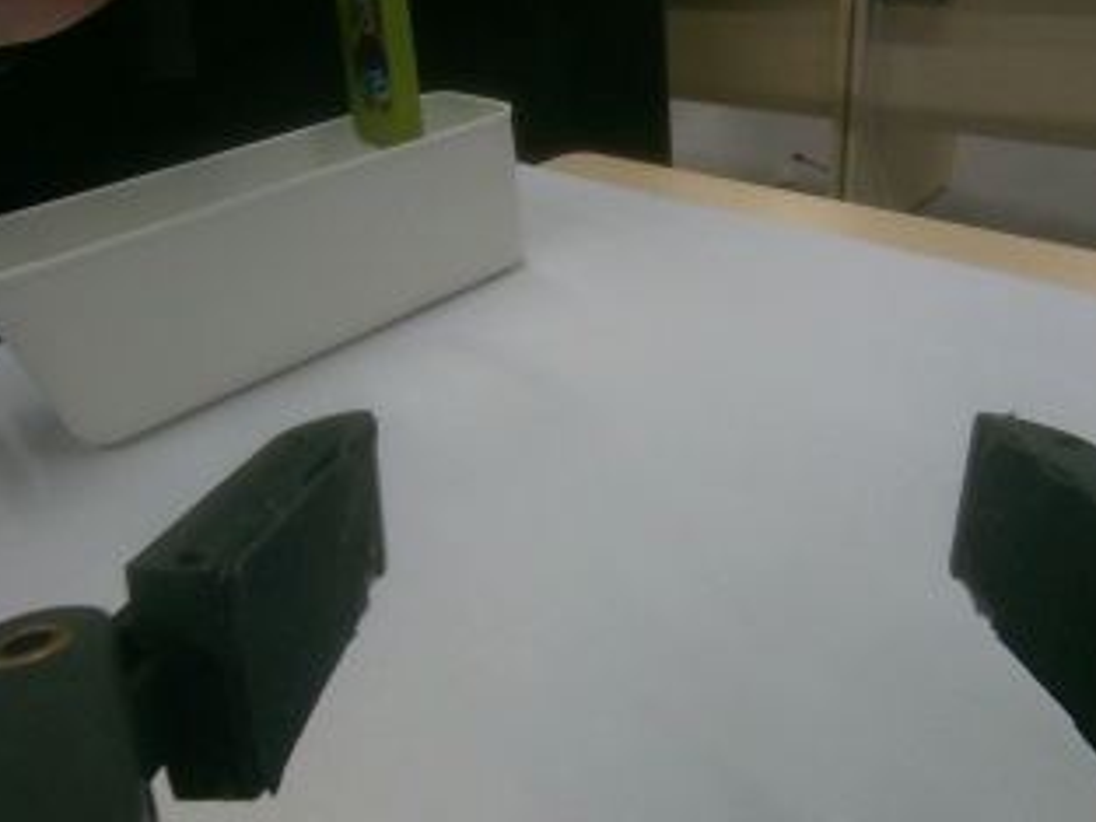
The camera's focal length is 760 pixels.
How long is the white bin? Use mm. No need to be exact.
Answer: 259
How far is the phone case from me, looking through this camera? Use mm. No need to be exact.
Answer: 396
Need depth of the white bin from the camera. Use mm. No need to be exact.
Answer: 358
